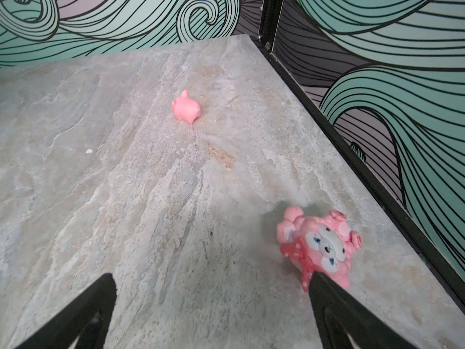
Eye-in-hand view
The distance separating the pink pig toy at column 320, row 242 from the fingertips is 10 centimetres.
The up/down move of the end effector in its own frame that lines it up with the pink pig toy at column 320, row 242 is 3 centimetres down.
